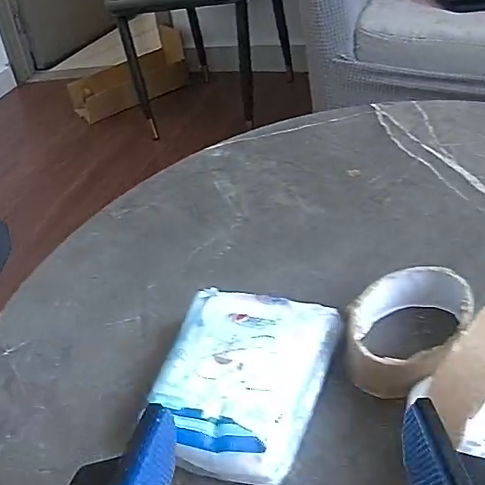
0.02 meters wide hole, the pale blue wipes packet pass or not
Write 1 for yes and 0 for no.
0

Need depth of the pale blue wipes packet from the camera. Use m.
0.187 meters.

